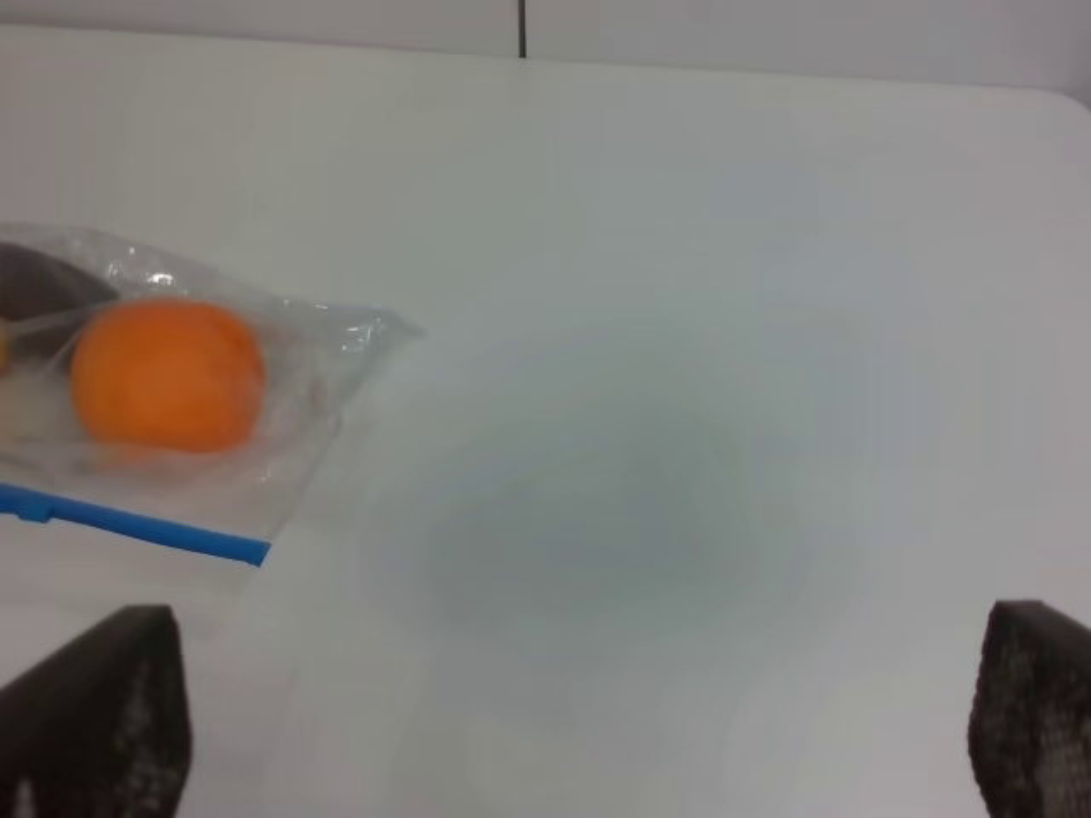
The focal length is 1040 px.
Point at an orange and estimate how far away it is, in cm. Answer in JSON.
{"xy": [167, 370], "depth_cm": 43.6}
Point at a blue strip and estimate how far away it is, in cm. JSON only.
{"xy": [36, 506], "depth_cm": 34.4}
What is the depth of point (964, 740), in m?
0.117
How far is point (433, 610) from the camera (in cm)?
42.9
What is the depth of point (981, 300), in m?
0.556
